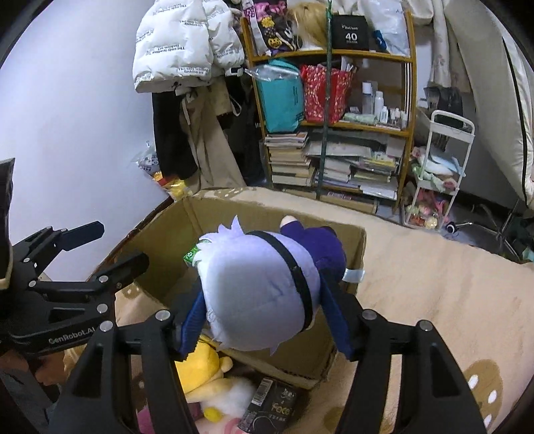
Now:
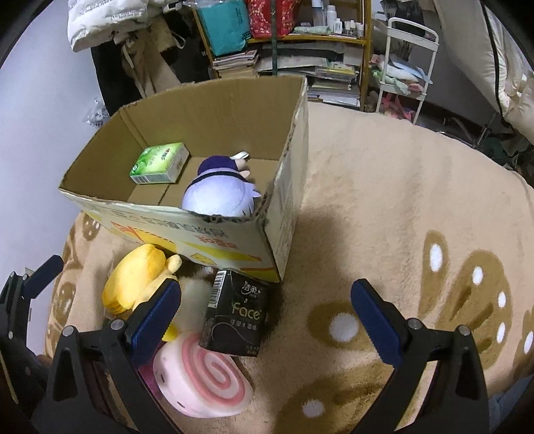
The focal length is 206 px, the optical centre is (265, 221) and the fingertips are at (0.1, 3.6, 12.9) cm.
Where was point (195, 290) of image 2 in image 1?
[242, 388]
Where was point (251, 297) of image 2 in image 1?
[286, 399]
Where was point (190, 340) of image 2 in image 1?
[232, 422]
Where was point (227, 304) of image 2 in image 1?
[269, 404]
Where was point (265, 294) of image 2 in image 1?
[296, 397]
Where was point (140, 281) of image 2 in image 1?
[199, 380]
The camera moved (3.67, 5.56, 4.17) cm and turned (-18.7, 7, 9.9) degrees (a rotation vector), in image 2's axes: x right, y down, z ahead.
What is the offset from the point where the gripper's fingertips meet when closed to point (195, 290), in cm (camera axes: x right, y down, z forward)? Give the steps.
Same point in image 1: (242, 388)
Lens distortion: too large to triangulate
Depth ≈ 15.5 cm
Right of the camera ≈ -5.7 cm
Down from the camera ≈ 5.6 cm
From the fingertips = (right, down, depth) - fingertips = (-5.7, 5.6, 15.5) - (0.1, 3.6, 12.9) = (-5.8, 2.0, 2.6) cm
Between the fingers? no
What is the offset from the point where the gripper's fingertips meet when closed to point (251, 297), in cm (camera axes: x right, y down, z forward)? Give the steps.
Same point in image 1: (286, 399)
Lens distortion: too large to triangulate
Depth ≈ 15.6 cm
Right of the camera ≈ -1.2 cm
Down from the camera ≈ 6.0 cm
From the fingertips = (right, down, depth) - fingertips = (-1.2, 6.0, 15.6) - (0.1, 3.6, 12.9) = (-1.3, 2.4, 2.7) cm
Between the fingers? no
